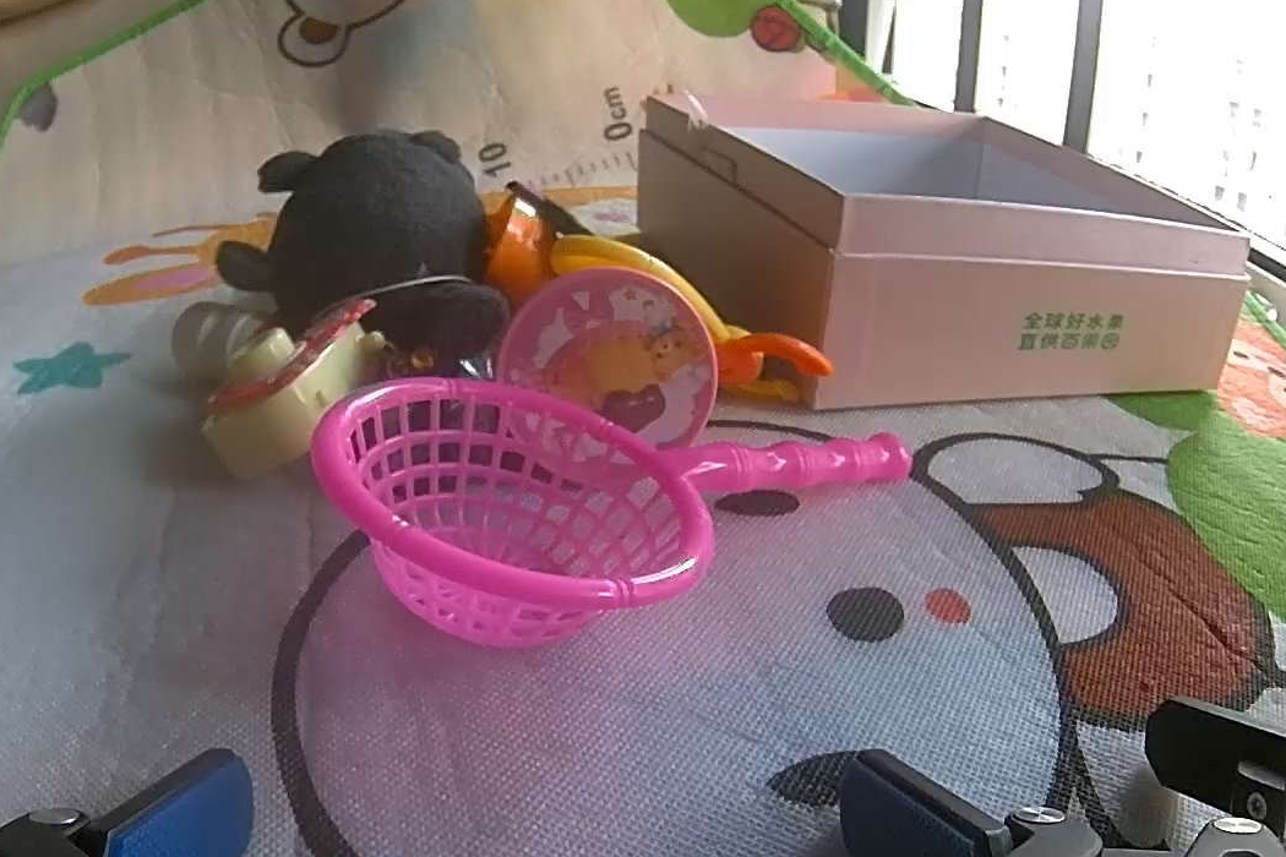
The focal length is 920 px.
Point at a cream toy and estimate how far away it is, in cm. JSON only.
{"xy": [281, 404], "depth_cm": 22.9}
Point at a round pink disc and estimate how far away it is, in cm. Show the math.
Location: (606, 351)
Endpoints: (522, 303), (717, 386)
Size in pixels = sqrt((717 - 522)^2 + (386 - 303)^2) = 212 px
Actual size: about 5.4 cm
Depth = focal length * actual size / size in pixels = 920 * 5.4 / 212 = 23.4 cm
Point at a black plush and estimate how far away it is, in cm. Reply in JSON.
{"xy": [375, 219], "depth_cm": 27.0}
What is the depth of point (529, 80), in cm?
66.4
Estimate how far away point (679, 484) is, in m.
0.192
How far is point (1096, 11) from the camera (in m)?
2.147
